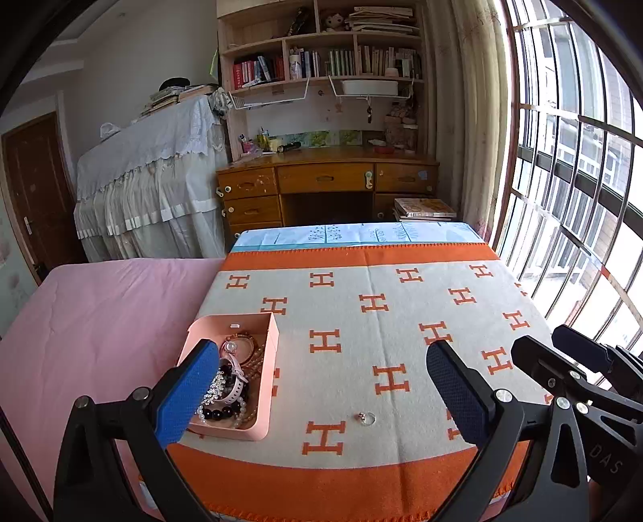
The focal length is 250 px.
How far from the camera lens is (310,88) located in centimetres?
131.0

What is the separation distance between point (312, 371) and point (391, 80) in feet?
4.717

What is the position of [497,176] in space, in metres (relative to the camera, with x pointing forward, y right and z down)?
(0.640, 0.608, -0.328)

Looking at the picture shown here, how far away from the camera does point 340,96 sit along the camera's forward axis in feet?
3.605

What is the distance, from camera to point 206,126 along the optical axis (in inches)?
44.70

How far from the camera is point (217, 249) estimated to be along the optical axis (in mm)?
1420

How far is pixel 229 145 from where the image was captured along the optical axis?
134.5 cm

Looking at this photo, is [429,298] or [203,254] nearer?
[429,298]

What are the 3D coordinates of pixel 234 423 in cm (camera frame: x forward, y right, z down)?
(25.3, -10.7, 18.9)

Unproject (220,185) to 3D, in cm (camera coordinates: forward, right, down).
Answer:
(122.0, -54.7, -47.6)

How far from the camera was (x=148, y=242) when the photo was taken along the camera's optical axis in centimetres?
132.2

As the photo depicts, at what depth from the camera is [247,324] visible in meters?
0.362

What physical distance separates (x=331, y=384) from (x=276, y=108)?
5.579 ft

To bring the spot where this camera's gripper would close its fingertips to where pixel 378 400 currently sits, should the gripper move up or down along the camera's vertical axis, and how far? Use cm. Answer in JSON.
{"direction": "down", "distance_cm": 12.6}

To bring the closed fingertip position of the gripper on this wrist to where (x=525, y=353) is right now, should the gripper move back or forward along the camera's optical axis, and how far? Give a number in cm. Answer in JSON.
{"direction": "back", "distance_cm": 3.3}

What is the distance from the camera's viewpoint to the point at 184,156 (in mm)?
1129

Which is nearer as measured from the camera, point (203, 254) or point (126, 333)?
point (126, 333)

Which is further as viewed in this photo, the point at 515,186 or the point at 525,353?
the point at 515,186

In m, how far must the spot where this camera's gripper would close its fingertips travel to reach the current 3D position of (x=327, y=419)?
0.194

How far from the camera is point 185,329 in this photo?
55.9 centimetres

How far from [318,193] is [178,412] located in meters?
1.435

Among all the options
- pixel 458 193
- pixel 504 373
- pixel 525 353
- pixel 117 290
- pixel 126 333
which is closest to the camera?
pixel 525 353

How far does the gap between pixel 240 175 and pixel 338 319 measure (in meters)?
1.086

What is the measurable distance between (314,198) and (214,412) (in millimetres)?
1319

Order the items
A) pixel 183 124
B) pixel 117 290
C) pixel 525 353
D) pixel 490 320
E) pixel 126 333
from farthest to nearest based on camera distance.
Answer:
pixel 183 124, pixel 117 290, pixel 126 333, pixel 490 320, pixel 525 353

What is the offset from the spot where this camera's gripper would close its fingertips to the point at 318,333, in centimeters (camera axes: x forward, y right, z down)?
(24.2, -0.3, 6.0)

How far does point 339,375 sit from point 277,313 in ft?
0.516
